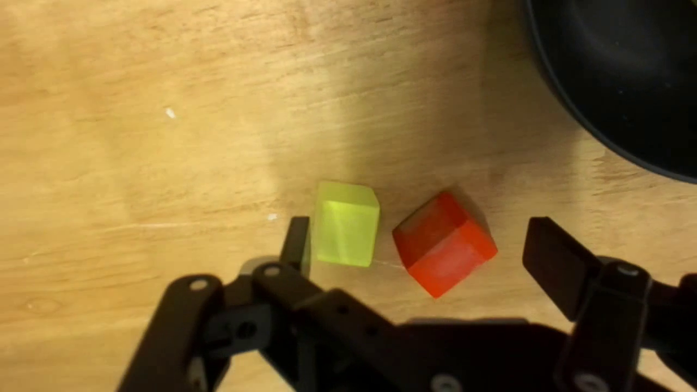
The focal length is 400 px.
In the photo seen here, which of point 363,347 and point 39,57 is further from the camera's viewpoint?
point 39,57

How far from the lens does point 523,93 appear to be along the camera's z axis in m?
0.193

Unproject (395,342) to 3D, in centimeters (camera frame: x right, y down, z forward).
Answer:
(0.9, 2.8, 7.8)

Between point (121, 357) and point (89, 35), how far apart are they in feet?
0.688

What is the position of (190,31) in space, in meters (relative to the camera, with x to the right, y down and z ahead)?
(-0.078, -0.081, 0.194)

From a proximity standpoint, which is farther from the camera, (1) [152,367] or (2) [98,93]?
(2) [98,93]

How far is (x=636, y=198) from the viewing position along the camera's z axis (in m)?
0.208

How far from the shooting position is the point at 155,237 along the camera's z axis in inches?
9.41

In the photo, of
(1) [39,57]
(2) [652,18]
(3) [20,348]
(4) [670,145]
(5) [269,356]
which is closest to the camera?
(5) [269,356]

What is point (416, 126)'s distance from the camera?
0.203 meters

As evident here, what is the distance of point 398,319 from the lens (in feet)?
0.811

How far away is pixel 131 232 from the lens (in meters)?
0.239

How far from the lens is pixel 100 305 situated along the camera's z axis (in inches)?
10.30

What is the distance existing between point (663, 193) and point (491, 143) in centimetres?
9.3

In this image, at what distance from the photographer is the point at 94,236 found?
0.242 metres

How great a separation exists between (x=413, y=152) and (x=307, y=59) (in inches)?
2.77

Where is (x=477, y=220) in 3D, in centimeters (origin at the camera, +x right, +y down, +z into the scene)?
(7.0, 1.2, 21.9)

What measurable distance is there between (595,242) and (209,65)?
0.735 feet

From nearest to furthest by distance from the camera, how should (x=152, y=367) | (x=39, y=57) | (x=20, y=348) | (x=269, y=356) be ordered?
(x=152, y=367) → (x=269, y=356) → (x=39, y=57) → (x=20, y=348)

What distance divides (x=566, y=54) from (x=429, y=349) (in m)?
0.149

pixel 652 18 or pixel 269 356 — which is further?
pixel 652 18

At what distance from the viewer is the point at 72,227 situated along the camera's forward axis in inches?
9.49

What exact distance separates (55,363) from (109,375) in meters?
0.039
